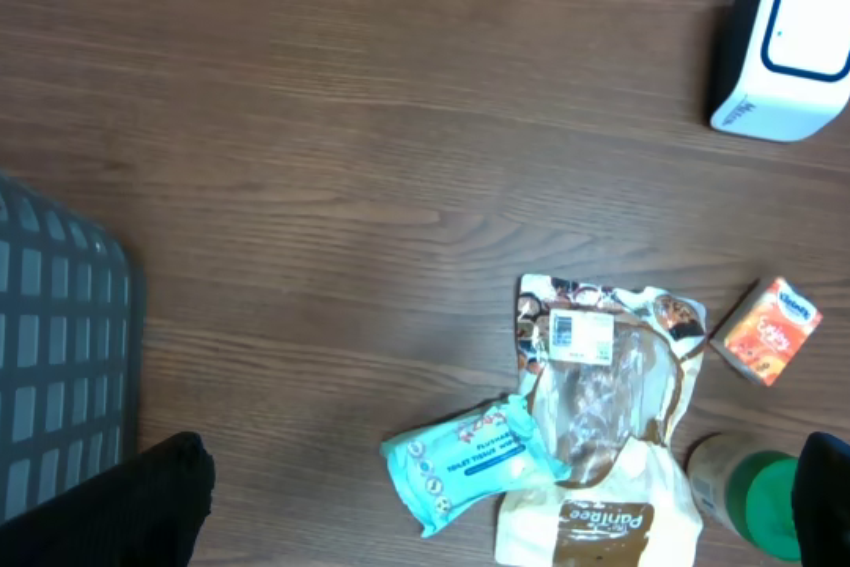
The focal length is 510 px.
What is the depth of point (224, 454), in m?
0.393
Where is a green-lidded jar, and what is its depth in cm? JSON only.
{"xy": [756, 496], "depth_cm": 33.2}
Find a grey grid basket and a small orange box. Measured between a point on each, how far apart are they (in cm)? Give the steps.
Grey grid basket: at (38, 363), depth ≈ 27.4 cm
Small orange box: at (768, 329), depth ≈ 40.1 cm
Gap in the image plane ≈ 46.9 cm
Depth gap = 40.1 − 27.4 = 12.7 cm
Total distance = √(gap in the image plane² + depth gap²) = √(46.9² + 12.7²) = 48.6 cm
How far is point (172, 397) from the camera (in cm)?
39.5
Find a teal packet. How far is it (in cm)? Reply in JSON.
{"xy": [461, 457], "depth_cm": 37.4}
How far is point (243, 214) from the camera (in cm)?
41.3
